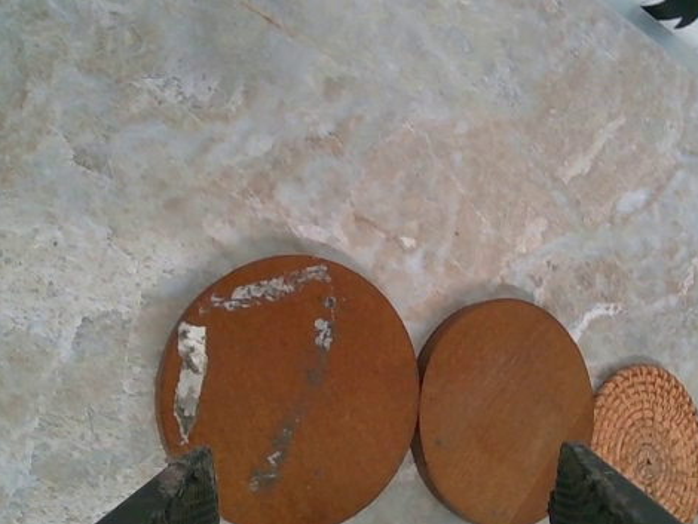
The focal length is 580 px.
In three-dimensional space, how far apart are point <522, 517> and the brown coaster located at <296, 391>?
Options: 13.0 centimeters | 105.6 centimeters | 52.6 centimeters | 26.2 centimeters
13.0 centimeters
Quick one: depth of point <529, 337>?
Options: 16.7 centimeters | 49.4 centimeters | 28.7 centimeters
28.7 centimeters
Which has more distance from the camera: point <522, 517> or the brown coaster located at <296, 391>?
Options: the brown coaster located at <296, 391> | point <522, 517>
point <522, 517>
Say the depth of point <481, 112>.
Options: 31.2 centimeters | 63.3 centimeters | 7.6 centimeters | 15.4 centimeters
31.2 centimeters
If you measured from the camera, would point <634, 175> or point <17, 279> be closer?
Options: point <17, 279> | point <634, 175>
point <17, 279>
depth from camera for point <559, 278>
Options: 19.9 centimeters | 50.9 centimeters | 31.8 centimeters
31.8 centimeters
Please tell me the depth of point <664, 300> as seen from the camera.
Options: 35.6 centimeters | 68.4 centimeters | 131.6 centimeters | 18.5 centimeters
35.6 centimeters
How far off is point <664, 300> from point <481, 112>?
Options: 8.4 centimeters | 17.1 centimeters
17.1 centimeters
